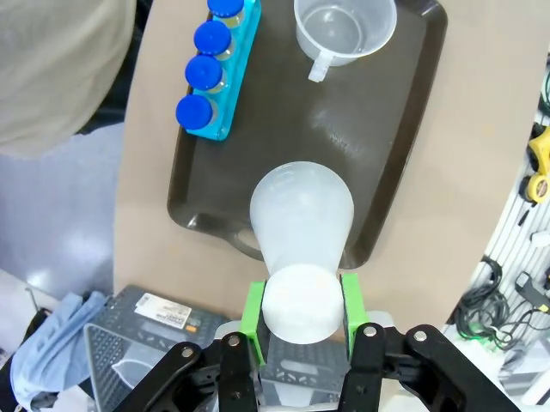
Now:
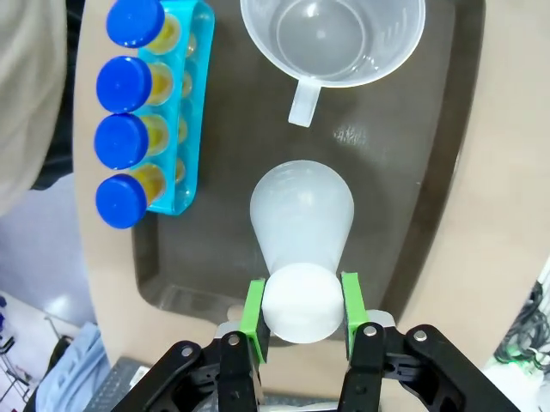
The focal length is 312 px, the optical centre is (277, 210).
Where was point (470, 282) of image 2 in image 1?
[431, 232]
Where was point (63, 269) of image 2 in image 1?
[52, 239]
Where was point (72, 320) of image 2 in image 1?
[53, 293]
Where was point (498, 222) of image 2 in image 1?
[452, 184]
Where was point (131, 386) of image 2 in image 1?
[137, 307]
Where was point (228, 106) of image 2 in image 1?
[261, 73]
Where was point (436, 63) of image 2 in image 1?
[408, 60]
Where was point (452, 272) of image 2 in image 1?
[415, 220]
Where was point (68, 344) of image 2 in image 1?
[46, 316]
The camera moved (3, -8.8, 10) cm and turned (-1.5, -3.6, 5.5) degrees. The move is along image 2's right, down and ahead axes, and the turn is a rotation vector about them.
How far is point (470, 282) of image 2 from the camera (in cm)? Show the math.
Same point in image 1: (431, 232)
Lens distortion: too large to triangulate
Estimated depth ~ 31.8 cm
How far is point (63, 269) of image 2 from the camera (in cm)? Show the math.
Same point in image 1: (52, 239)
Lens distortion: too large to triangulate
Estimated depth ~ 151.8 cm
